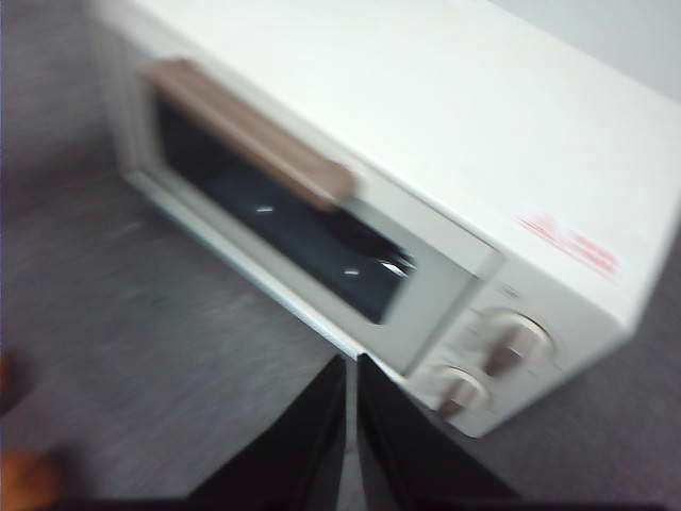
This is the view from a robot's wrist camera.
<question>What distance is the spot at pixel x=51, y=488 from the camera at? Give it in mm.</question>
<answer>~286 mm</answer>
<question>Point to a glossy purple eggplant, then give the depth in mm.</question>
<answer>no glossy purple eggplant in this image</answer>
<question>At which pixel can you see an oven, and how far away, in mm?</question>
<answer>x=448, y=118, 261 mm</answer>
